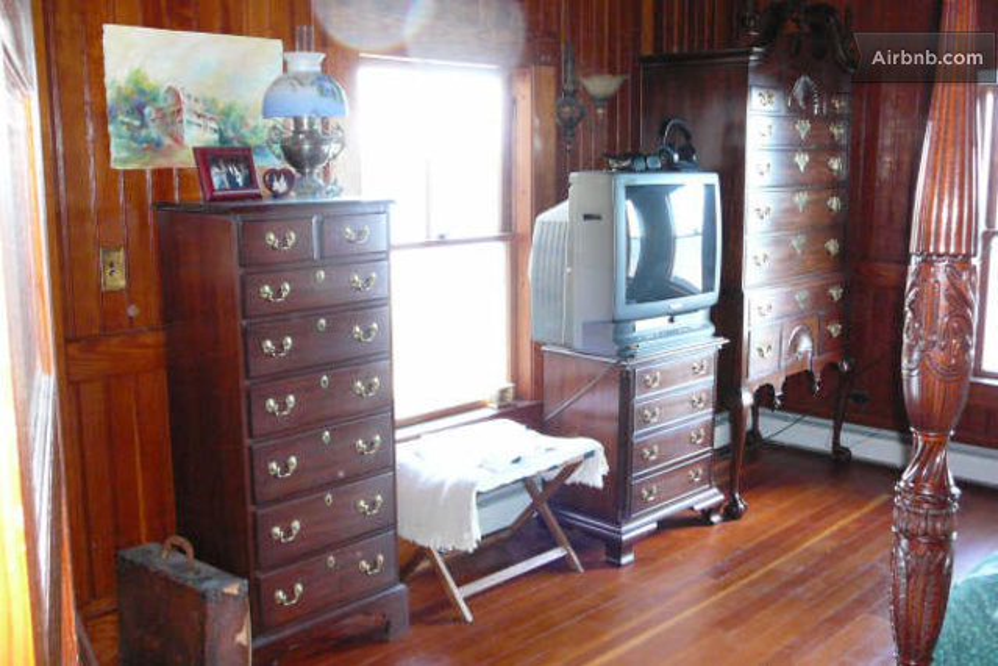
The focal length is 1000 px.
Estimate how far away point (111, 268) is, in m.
3.02
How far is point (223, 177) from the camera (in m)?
3.07
